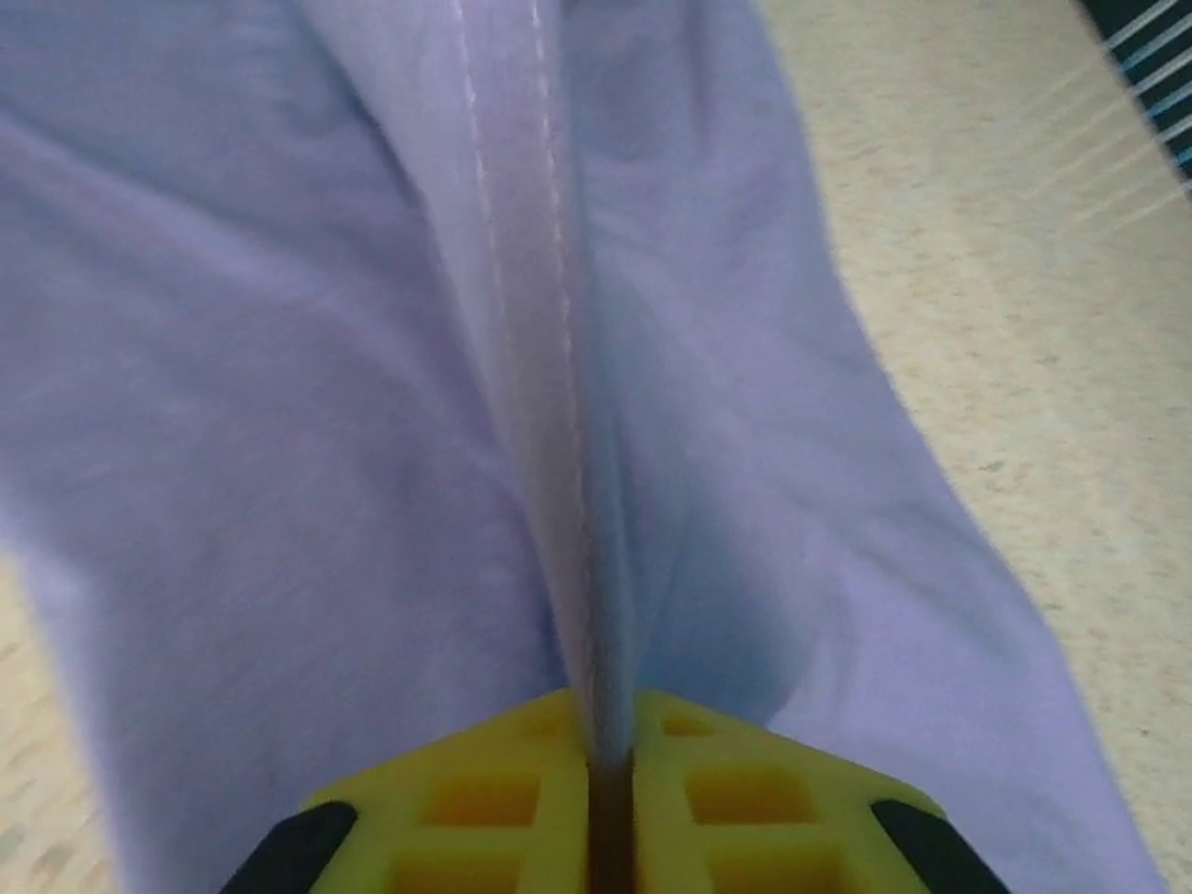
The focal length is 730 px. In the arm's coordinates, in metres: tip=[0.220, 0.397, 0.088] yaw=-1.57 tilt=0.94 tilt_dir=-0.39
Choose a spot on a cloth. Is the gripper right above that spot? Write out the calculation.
Cloth: at (274, 205)
Where the gripper would land: (449, 735)
Gap right in the picture ≈ -0.052 m
Gap up in the picture ≈ 0.119 m
Picture right, in the arm's axes = (cos(yaw), sin(yaw)) = (cos(-1.57), sin(-1.57)) = (0.001, -1.000)
Picture up, in the arm's axes = (-sin(yaw), cos(yaw)) = (1.000, 0.001)
Move = gap right · picture right + gap up · picture up = -0.052 · (0.001, -1.000) + 0.119 · (1.000, 0.001) = (0.119, 0.052) m
Target = tip + move = (0.220, 0.397) + (0.119, 0.052) = (0.339, 0.449) m
Distance to move = √(0.119² + 0.052²) = 0.130 m
Lined up (within 0.02 m)? 0.130 ≥ 0.02, so no
